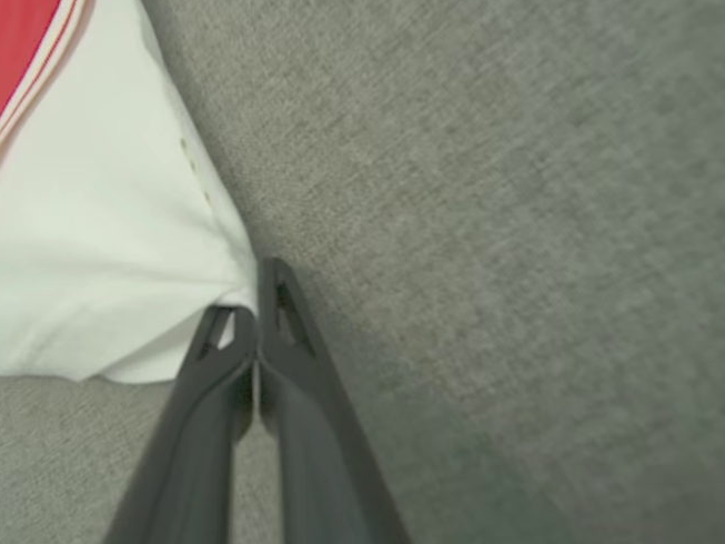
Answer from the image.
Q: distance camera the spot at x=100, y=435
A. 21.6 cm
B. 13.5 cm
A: B. 13.5 cm
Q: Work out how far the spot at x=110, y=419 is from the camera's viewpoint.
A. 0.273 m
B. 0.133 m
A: B. 0.133 m
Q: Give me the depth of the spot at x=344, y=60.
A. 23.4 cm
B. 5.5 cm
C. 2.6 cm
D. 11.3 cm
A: D. 11.3 cm
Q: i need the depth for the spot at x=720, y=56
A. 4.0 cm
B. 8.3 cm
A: B. 8.3 cm
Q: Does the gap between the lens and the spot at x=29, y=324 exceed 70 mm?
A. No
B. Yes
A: B. Yes
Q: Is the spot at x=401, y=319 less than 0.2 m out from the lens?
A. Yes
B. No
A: A. Yes
